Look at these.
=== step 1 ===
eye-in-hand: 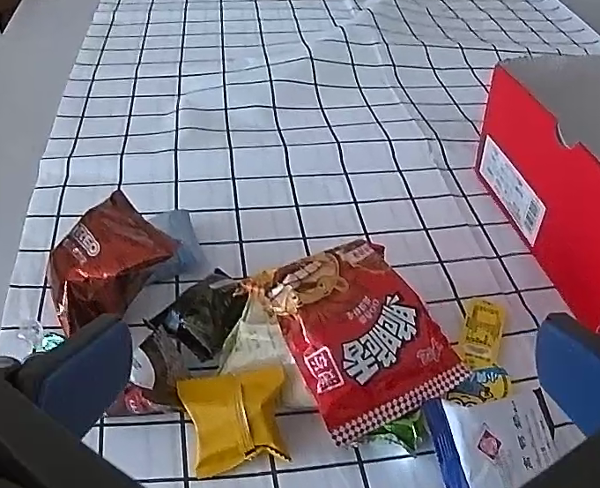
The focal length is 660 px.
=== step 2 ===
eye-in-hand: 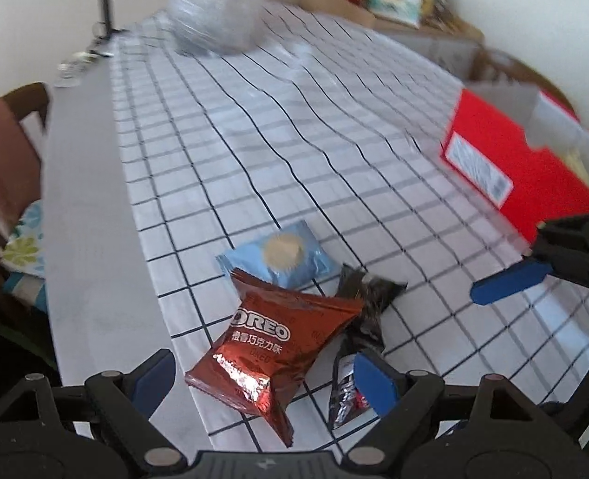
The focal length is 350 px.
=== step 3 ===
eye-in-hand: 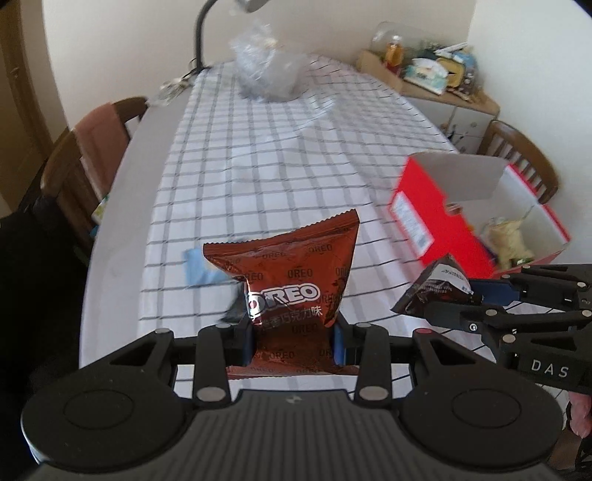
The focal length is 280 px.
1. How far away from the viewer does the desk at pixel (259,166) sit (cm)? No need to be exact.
It's about 48 centimeters away.
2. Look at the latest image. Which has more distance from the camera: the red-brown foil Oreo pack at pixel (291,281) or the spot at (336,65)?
I'd go with the spot at (336,65).
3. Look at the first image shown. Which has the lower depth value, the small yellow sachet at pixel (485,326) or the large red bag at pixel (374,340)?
The large red bag, I think.
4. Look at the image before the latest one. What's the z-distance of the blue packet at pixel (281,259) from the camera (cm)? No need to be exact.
The blue packet at pixel (281,259) sits about 28 centimeters away.
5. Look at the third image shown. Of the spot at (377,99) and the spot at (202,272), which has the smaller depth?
I'd say the spot at (202,272).
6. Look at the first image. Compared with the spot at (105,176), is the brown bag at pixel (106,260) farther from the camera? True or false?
False
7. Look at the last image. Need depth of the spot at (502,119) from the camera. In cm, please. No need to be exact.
91 centimeters.
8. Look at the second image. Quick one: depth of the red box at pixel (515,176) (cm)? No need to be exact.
The camera is 34 centimeters from the red box at pixel (515,176).
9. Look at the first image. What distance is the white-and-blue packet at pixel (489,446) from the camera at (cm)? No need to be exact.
Approximately 34 centimeters.
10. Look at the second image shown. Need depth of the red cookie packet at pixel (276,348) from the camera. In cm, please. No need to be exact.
Depth: 18 centimeters.
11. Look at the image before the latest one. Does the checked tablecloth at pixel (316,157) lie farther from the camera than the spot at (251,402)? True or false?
True
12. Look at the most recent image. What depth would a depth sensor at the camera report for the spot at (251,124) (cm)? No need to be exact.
It's 59 centimeters away.
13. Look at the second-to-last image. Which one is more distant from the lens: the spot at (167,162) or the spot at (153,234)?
The spot at (167,162), by depth.
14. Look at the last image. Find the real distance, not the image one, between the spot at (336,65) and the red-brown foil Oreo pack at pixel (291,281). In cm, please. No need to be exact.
Approximately 105 centimeters.
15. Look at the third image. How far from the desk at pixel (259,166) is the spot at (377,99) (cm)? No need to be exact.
roughly 54 centimeters
